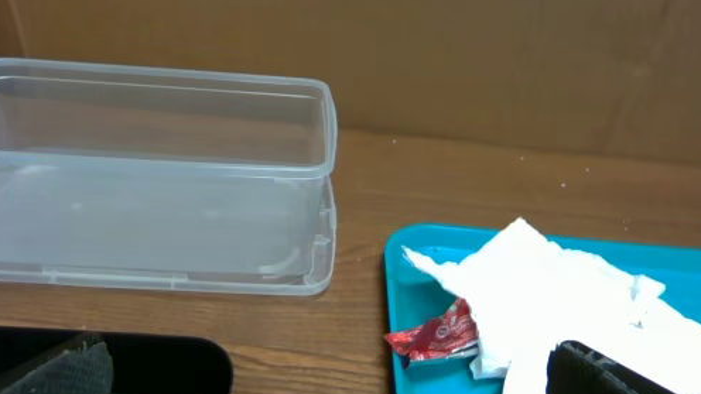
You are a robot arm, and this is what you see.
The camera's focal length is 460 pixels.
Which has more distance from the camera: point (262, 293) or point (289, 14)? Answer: point (289, 14)
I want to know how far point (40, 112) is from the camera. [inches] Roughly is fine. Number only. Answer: 18
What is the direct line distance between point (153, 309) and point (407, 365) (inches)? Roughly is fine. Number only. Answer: 7
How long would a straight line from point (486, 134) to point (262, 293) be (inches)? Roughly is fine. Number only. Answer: 16
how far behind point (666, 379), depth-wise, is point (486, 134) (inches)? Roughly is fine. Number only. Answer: 13
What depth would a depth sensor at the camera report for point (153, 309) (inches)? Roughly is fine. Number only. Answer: 12
